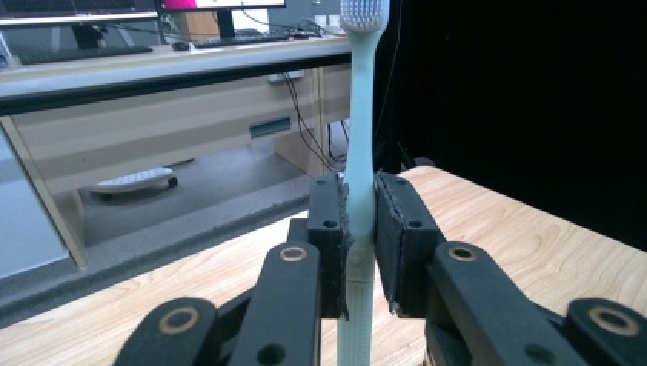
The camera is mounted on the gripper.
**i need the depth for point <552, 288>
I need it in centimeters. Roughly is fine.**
34

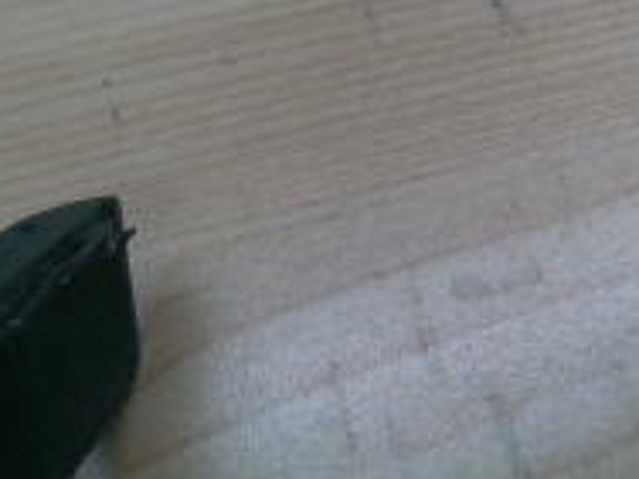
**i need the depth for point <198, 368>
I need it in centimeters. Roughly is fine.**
10

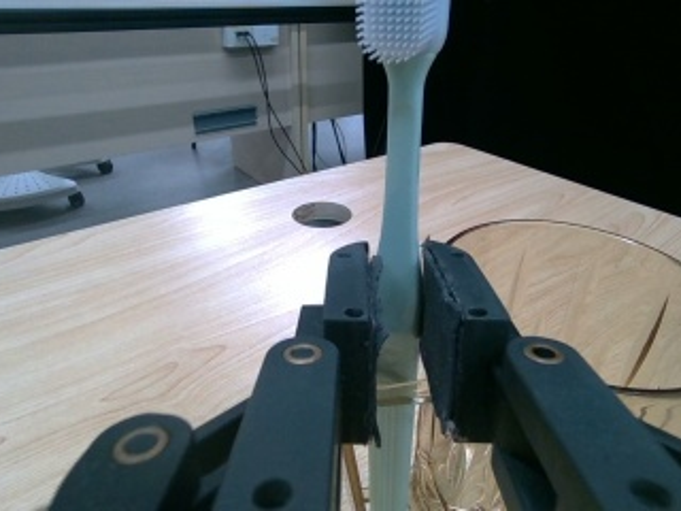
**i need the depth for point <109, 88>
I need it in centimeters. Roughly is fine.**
126

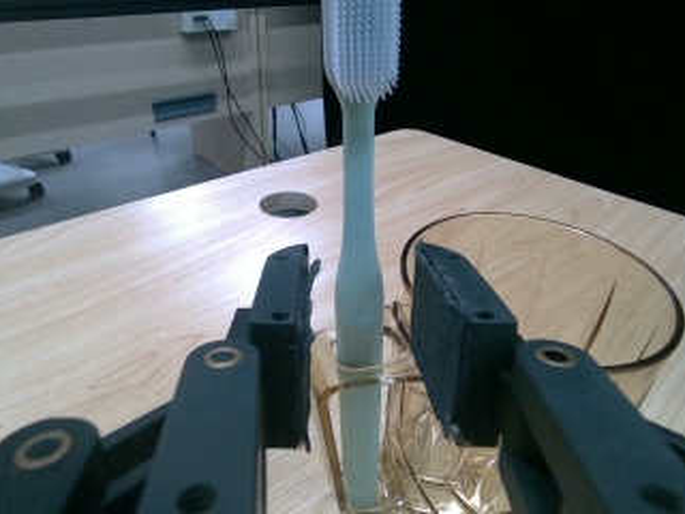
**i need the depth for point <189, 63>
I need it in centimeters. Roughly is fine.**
139

